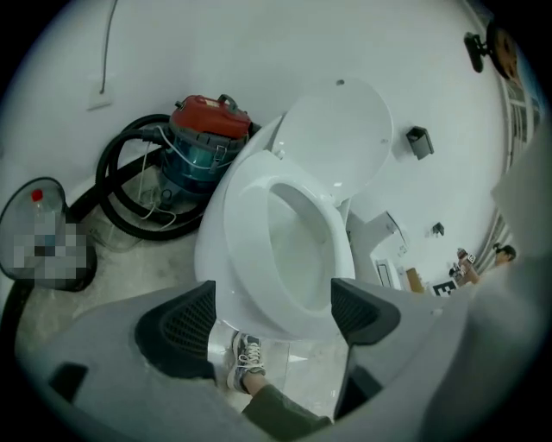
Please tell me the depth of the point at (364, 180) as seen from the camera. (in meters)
0.421 meters
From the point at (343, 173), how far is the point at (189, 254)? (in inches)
26.2 inches
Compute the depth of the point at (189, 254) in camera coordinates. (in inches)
18.3 inches
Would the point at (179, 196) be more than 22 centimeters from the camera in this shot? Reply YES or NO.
YES
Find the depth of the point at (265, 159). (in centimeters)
30.6 centimeters
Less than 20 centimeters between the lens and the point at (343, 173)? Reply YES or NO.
NO
